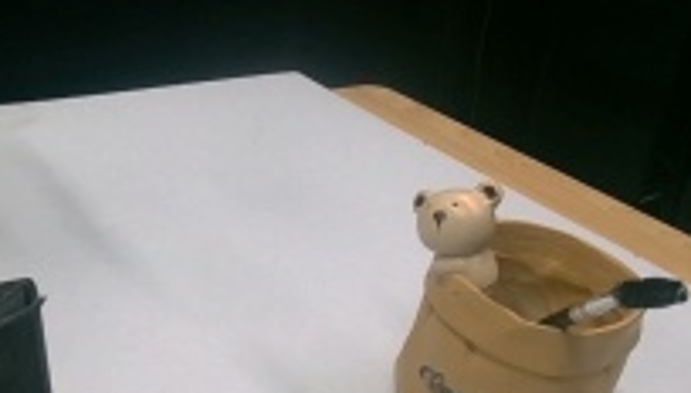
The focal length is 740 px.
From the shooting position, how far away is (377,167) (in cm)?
54.3

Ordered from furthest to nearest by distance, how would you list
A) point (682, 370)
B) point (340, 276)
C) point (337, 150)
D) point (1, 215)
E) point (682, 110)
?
1. point (682, 110)
2. point (337, 150)
3. point (1, 215)
4. point (340, 276)
5. point (682, 370)

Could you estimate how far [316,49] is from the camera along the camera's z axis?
1.417 metres

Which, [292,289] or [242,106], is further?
[242,106]

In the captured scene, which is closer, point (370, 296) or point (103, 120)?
point (370, 296)

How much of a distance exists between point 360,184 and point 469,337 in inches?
10.45

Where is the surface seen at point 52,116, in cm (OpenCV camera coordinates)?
(-22.8, -6.1, 57.7)

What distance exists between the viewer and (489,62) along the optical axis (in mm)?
1653

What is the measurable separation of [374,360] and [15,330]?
0.879ft

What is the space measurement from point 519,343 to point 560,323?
1.5 centimetres

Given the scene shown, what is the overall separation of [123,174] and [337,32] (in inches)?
39.47

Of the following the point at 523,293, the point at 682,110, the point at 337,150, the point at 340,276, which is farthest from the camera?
the point at 682,110

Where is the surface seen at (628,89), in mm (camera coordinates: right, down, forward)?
(608, -227, 1607)

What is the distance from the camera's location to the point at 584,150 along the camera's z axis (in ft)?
5.544

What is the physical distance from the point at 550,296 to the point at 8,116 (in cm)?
44.6

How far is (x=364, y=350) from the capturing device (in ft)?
1.120

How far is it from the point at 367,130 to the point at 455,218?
362mm

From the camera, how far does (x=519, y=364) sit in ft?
0.796

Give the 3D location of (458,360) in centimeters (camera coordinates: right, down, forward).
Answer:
(4.1, 5.9, 26.0)

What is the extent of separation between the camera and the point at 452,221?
0.253m

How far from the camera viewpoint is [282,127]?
0.602 m

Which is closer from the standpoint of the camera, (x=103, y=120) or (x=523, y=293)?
(x=523, y=293)

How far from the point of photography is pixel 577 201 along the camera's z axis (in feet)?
1.849
